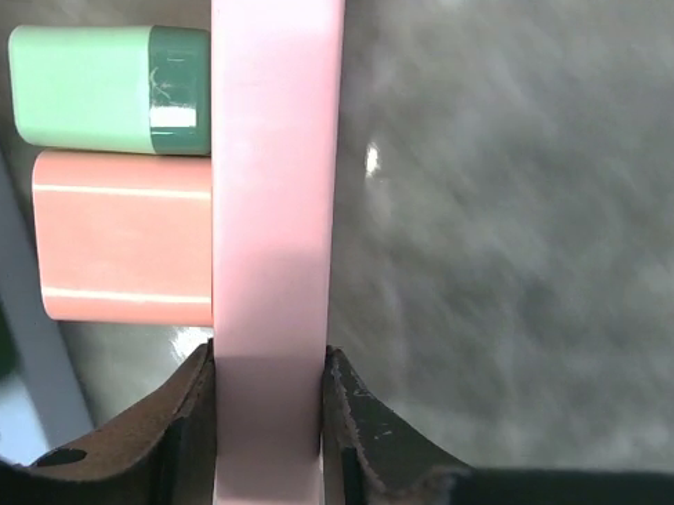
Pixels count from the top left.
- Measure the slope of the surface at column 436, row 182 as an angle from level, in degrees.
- 0°.
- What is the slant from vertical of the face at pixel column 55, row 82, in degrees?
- 87°.
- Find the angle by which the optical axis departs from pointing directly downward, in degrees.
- 12°.
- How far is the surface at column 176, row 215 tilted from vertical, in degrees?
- 81°.
